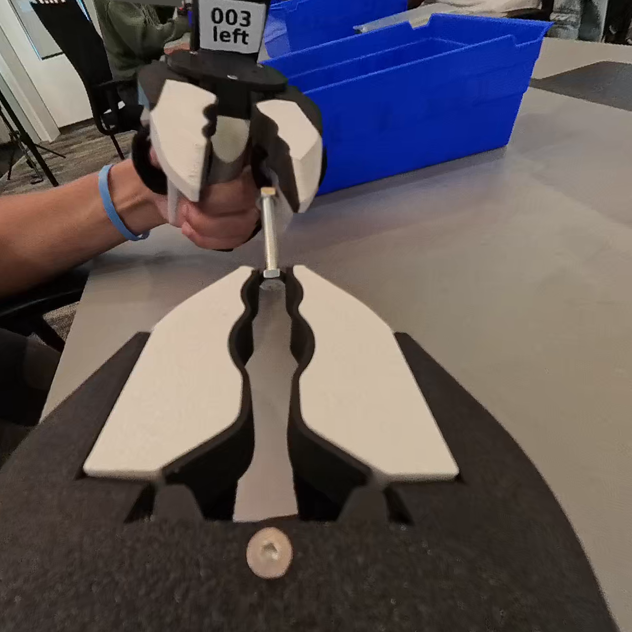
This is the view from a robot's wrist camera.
Question: Which is farther out, the surface at (440, 408) or the surface at (16, 417)?
Answer: surface at (16, 417)

Question: Report the depth difference of the surface at (23, 245) with respect to the surface at (378, 399). Answer in mm. Digits only.
Answer: 219

Question: Based on this photo, what's the distance between the surface at (28, 369) and the surface at (378, 399) (mm)? Digits only.
Answer: 310

Question: Is the surface at (457, 195) nearer to the camera than the surface at (28, 369), or the other way round?
Answer: surface at (28, 369)

Question: Next, the distance between the surface at (240, 392) and the surface at (440, 408). Answer in mm. Digits only.
Answer: 41

Question: What distance separates the surface at (240, 392) from the camera (mm)? Digits only.
Answer: 77

Question: Estimate the distance that separates the surface at (23, 245) and the surface at (457, 195). Answer in mm. Digits only.
Answer: 394

